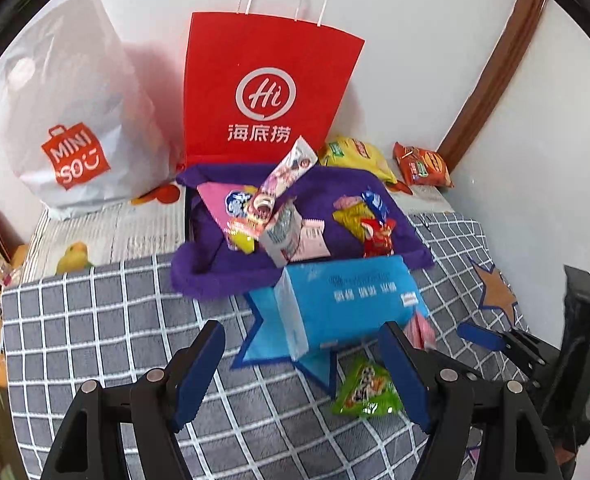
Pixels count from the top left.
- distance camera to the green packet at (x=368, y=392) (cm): 20.5
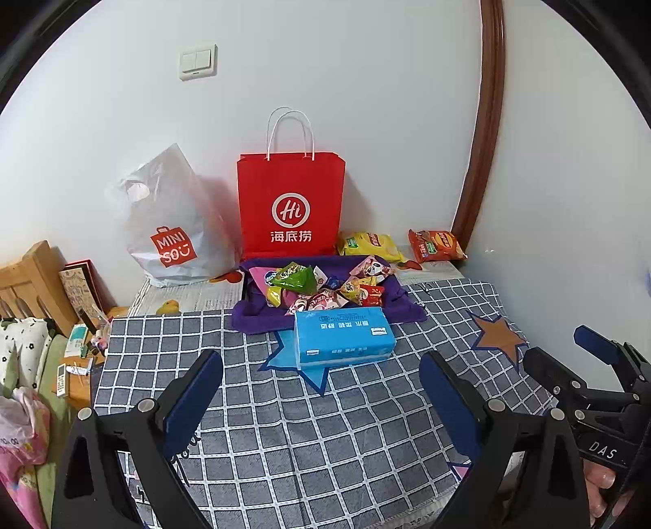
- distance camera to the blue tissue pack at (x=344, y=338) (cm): 37.6
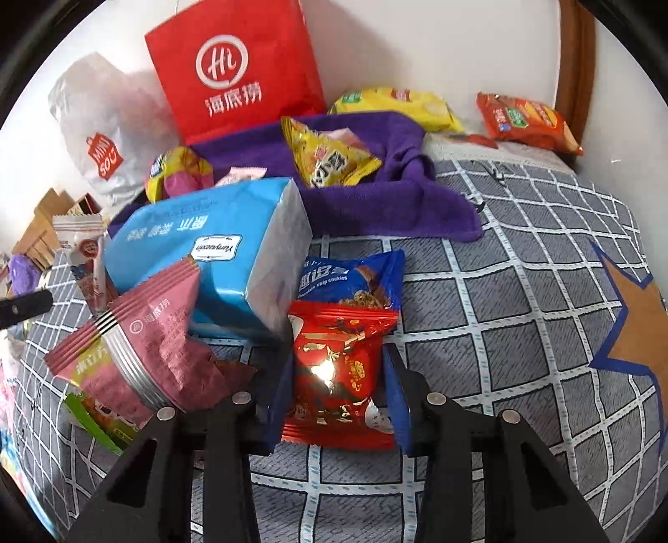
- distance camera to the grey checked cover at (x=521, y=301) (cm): 12.7
